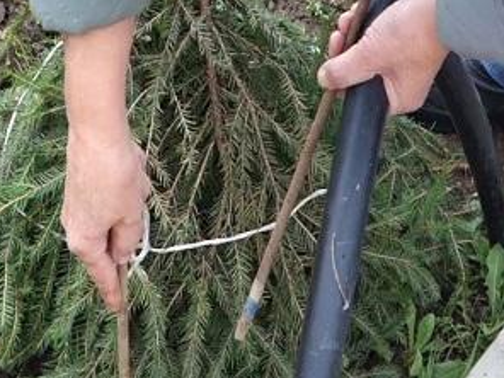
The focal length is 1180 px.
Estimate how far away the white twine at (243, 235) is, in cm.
157.5
